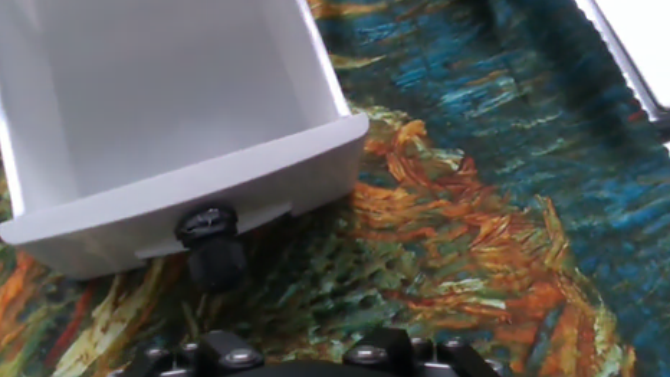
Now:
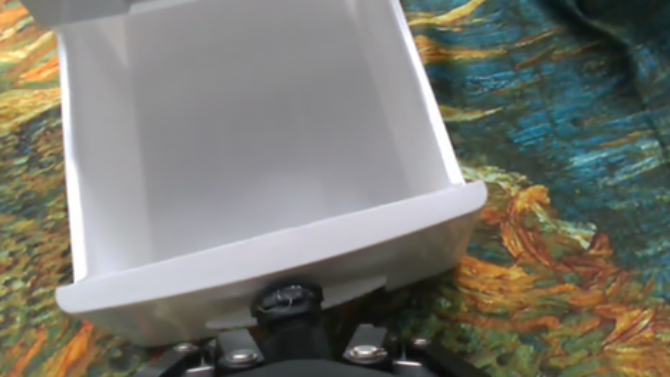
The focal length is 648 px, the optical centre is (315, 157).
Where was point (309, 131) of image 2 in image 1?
[217, 82]
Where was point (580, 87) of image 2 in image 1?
[449, 34]
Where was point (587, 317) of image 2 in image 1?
[457, 225]
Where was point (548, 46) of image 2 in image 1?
[422, 0]
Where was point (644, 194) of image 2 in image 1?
[502, 123]
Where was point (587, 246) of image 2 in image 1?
[456, 168]
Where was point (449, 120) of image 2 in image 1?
[340, 67]
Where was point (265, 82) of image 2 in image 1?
[173, 39]
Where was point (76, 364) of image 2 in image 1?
[15, 301]
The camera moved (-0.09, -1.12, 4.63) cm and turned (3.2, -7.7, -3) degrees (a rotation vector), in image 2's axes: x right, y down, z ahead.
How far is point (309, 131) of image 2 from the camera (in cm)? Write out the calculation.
Match in image 1: (217, 82)
Lens distortion: small
Corrected for the turn = (217, 82) rotated by (-3.2, 7.7, 3) degrees = (308, 116)
Parallax in y = 116 - 131 = -15 px
Pixels from centre = 116 - 157 = -41 px
Depth = (focal length * move down - pixels from centre * move ahead) / parallax = (648 * (-1.12) - (-41) * 4.63) / (-15) = (-725.76 - (-189.83)) / (-15) = -535.93 / (-15) = 35.7 cm
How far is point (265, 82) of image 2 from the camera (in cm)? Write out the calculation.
Match in image 1: (173, 39)
Lens distortion: small
Corrected for the turn = (173, 39) rotated by (-3.2, 7.7, 3) degrees = (268, 73)
Parallax in y = 73 - 82 = -9 px, too small to triangulate
Depth ≈ 38.4 cm
